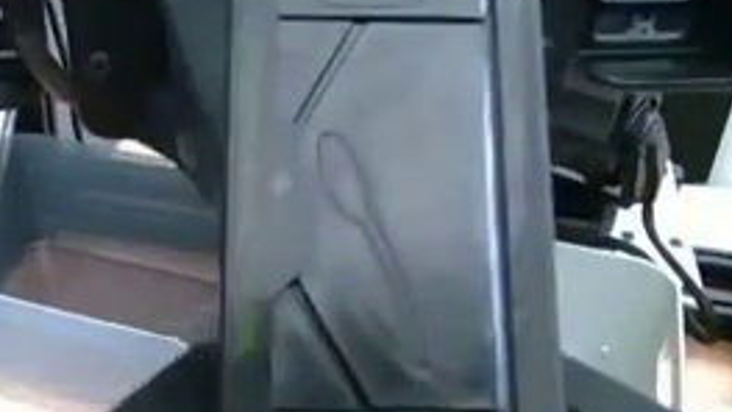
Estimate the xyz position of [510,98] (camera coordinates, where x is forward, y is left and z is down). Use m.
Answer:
(0.089, -0.014, -0.010)

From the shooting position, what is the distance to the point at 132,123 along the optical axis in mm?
169

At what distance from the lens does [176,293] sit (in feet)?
1.908

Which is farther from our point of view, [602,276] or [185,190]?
[185,190]

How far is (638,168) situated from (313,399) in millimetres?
484

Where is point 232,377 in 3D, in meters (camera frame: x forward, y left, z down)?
(0.082, 0.012, 0.016)

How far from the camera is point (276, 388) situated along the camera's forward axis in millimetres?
81

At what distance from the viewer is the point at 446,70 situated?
0.090 metres

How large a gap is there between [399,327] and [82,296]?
52.5 centimetres

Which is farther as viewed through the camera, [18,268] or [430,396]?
[18,268]

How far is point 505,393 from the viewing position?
0.268 ft

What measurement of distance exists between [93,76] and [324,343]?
101 millimetres

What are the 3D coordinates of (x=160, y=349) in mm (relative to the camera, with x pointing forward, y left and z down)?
(454, 106, 74)

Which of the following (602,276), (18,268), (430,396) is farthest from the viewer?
(18,268)

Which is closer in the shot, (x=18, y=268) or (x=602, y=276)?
(x=602, y=276)

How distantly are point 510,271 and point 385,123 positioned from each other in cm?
1.8

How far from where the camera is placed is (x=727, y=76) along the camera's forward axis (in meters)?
0.201

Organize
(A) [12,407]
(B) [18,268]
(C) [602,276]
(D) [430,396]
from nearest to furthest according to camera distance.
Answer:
(D) [430,396]
(A) [12,407]
(C) [602,276]
(B) [18,268]

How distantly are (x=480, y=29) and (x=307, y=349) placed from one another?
36 mm

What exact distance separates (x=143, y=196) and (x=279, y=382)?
53.8 cm

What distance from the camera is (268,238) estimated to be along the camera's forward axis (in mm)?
85

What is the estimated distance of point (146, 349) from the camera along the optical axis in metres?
0.457

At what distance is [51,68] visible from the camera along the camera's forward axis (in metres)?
0.173
